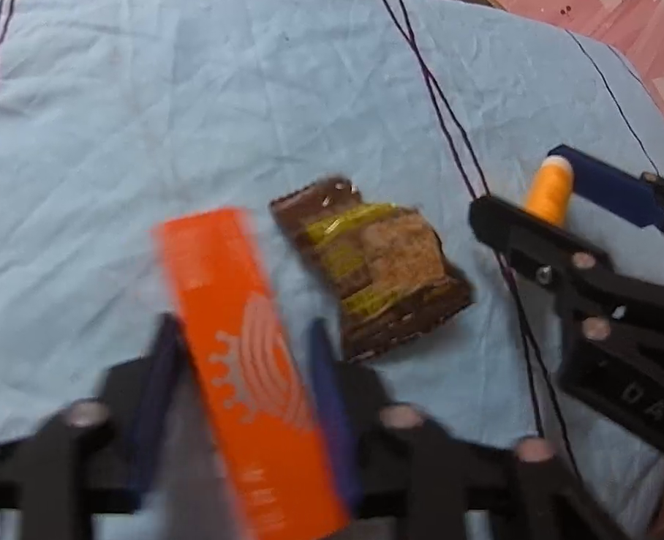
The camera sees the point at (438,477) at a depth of seven centimetres.
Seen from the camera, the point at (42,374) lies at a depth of eleven centimetres.
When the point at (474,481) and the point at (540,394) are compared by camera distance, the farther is the point at (540,394).
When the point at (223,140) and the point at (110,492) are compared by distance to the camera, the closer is the point at (110,492).
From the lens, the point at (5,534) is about eight centimetres away.
